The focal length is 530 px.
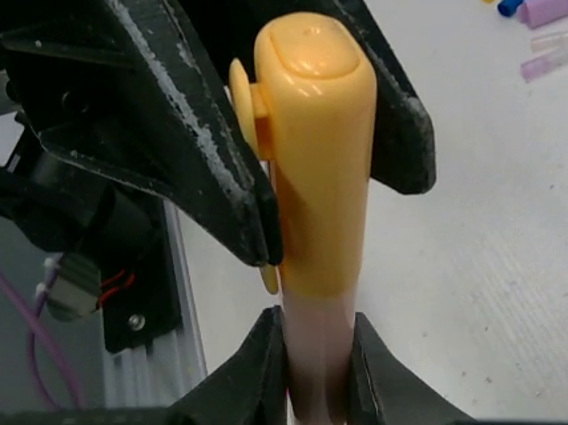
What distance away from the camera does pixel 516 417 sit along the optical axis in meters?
0.294

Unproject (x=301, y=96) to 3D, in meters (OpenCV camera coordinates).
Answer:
(0.002, -0.014, 0.063)

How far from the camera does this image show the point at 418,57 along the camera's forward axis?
1.555 ft

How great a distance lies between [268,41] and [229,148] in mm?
15

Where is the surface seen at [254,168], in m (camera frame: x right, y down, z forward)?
(-0.004, -0.006, 0.067)

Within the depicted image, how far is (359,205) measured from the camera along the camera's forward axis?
2.99 inches

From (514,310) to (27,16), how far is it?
0.312 meters

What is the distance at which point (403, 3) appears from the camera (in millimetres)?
520

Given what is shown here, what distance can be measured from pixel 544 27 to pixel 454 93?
9.5 centimetres

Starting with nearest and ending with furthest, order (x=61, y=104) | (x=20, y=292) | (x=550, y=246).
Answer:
(x=61, y=104), (x=550, y=246), (x=20, y=292)

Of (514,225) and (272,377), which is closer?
(272,377)

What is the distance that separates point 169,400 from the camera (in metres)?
0.400

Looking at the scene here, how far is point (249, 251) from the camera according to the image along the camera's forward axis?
0.227 ft

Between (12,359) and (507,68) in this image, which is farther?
(12,359)

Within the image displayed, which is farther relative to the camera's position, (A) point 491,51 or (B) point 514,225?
(A) point 491,51

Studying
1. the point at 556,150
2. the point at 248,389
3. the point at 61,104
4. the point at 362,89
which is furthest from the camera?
the point at 556,150

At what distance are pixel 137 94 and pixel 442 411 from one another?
0.066m

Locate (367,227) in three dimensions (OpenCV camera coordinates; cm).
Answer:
(6.6, 1.2, 40.5)

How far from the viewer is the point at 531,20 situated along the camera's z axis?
42.7cm

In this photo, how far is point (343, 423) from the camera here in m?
0.118

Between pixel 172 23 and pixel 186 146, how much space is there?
1.7 centimetres

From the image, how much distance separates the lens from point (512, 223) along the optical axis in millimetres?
356
